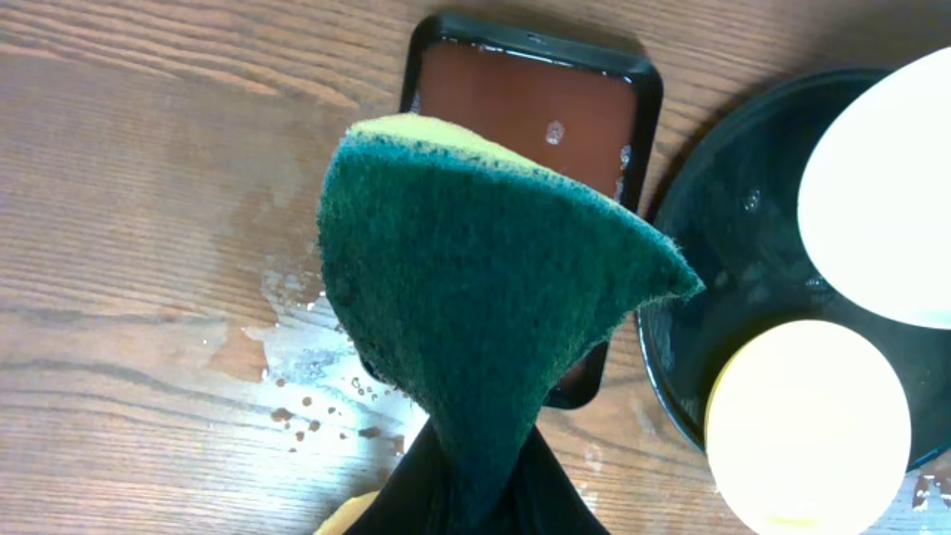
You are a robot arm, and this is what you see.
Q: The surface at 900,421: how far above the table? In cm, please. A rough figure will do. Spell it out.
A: Two centimetres
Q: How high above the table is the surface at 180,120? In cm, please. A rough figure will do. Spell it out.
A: Zero centimetres
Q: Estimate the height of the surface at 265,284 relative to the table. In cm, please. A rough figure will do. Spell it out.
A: Zero centimetres
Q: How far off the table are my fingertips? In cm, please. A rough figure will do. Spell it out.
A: Thirty-one centimetres
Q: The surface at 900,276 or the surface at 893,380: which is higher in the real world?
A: The surface at 900,276
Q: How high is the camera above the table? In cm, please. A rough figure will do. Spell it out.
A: Forty centimetres
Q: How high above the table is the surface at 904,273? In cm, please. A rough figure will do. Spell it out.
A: Nine centimetres
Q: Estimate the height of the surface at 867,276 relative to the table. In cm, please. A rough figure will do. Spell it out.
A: Eight centimetres
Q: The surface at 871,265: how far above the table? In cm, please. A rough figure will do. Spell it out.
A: Nine centimetres
